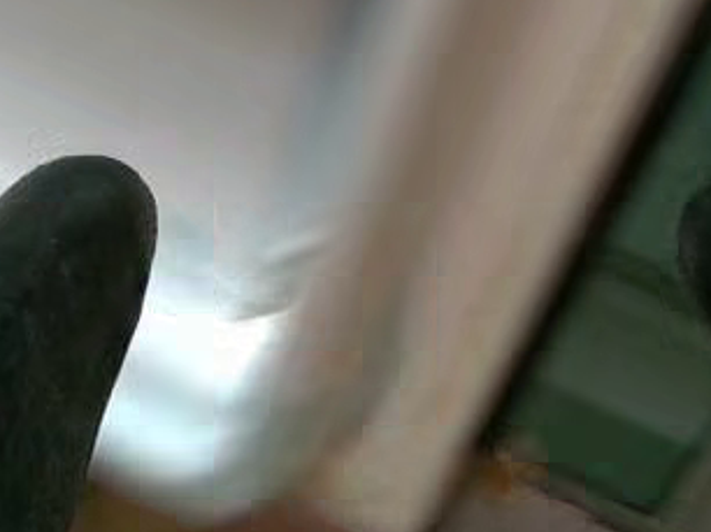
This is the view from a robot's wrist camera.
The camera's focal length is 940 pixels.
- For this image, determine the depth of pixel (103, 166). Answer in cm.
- 9.7cm
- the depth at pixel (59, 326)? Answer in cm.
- 7.8cm
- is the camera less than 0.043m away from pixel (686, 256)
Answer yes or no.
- No
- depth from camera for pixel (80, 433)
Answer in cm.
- 8.5cm
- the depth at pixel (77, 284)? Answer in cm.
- 8.2cm
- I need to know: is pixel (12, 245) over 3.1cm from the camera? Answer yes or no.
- Yes
